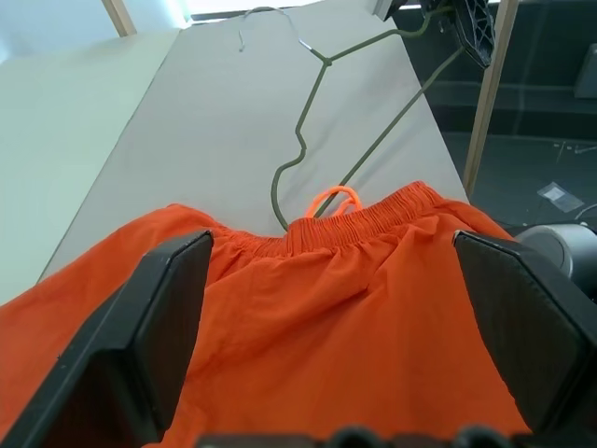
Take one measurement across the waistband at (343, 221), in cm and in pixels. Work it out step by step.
Real size ≈ 15.7 cm
Edges: (242, 246), (443, 198)
Size in the image = √((443 − 242)² + (246 − 198)²) = 207 px
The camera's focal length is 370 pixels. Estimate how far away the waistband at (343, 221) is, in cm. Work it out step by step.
Depth = focal length × real size ÷ size in the image = 370 × 15.7 ÷ 207 = 28.1 cm
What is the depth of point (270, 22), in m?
0.658
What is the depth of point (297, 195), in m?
0.351
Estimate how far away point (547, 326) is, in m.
0.067
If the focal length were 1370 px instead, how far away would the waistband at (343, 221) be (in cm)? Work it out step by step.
Depth = focal length × real size ÷ size in the image = 1370 × 15.7 ÷ 207 = 103.9 cm
